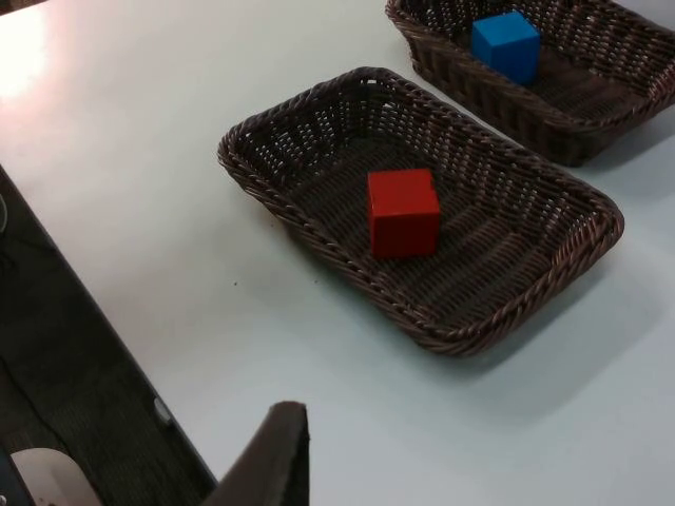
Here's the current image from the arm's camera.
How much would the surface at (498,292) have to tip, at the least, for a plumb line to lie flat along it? ~89°
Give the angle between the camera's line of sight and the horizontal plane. ~47°
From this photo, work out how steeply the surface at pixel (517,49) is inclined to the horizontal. ~88°
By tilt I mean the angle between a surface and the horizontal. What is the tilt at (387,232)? ~88°
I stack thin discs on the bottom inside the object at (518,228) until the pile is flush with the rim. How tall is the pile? ~5.3 centimetres
